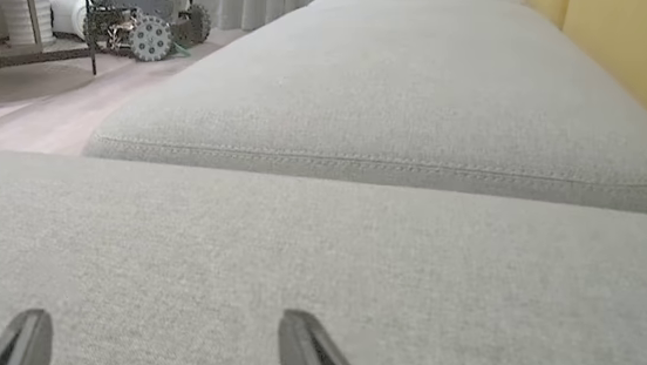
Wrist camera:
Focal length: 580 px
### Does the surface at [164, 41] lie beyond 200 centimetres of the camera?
yes

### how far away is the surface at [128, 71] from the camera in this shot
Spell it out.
two hundred fifty-four centimetres

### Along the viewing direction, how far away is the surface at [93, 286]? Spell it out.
twenty centimetres

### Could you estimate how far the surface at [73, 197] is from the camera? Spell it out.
twenty-nine centimetres

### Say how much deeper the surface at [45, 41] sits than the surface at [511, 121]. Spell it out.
two hundred sixty-three centimetres

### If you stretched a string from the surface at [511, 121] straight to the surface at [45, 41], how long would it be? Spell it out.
three hundred twenty-four centimetres

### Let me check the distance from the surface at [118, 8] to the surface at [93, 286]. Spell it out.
three hundred two centimetres

